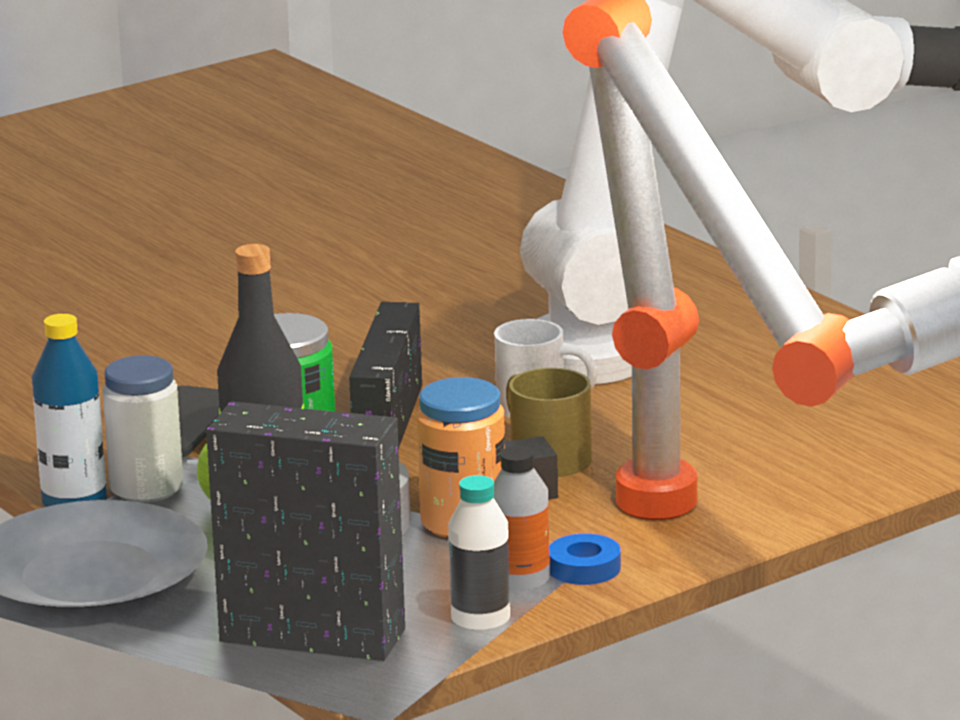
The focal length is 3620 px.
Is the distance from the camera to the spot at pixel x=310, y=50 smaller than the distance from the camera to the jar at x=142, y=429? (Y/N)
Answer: N.
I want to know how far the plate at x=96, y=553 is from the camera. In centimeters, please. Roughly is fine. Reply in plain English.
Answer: The plate at x=96, y=553 appears at a camera distance of 334 centimetres.
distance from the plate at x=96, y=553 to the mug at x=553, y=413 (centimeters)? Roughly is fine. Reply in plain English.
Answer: The segment joining the plate at x=96, y=553 and the mug at x=553, y=413 has a length of 45 centimetres.
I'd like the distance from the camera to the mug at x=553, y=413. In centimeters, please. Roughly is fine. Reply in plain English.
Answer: Along the camera's viewing axis, the mug at x=553, y=413 is 345 centimetres out.
